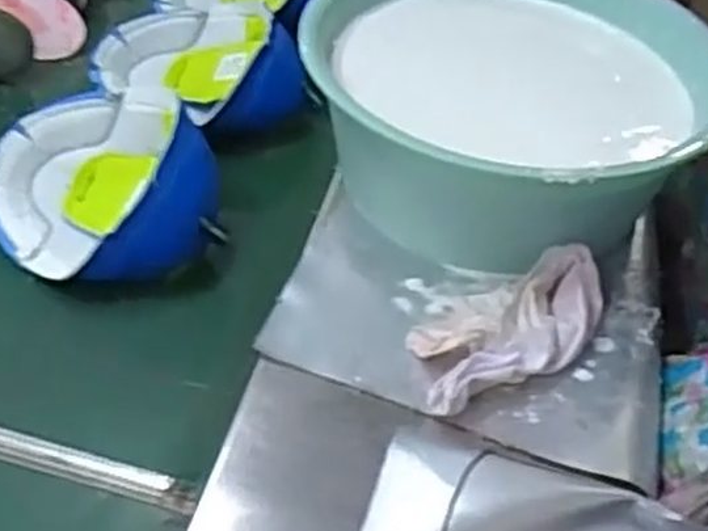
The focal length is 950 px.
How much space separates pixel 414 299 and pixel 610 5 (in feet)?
1.025

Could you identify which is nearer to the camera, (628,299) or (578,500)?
(578,500)

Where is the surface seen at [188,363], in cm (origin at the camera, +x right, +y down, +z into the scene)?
(-11.3, 6.7, 64.5)

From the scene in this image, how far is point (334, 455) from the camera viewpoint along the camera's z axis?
1.884ft

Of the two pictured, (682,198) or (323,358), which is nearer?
(323,358)

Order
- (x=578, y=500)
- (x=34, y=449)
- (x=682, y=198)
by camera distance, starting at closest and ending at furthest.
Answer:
1. (x=578, y=500)
2. (x=34, y=449)
3. (x=682, y=198)

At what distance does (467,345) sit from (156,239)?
224 millimetres

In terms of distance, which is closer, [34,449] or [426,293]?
[34,449]

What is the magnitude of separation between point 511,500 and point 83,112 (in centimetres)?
44.2

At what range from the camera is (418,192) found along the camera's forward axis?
0.691m

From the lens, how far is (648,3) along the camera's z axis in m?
0.783

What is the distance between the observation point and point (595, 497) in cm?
52.6

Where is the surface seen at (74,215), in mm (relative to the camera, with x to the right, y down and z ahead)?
(-213, -38, 716)

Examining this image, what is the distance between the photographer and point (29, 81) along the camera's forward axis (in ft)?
2.775

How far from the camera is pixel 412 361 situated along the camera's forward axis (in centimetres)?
62.8

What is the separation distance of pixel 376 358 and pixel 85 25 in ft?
1.574

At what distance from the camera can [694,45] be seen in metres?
0.762

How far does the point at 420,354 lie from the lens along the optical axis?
0.627 metres

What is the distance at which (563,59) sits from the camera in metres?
0.763

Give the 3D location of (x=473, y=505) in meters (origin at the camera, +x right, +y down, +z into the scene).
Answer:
(0.065, 0.130, 0.523)

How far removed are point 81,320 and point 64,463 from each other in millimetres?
121

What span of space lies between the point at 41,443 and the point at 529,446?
0.988 feet

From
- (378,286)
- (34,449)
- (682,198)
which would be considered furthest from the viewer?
(682,198)
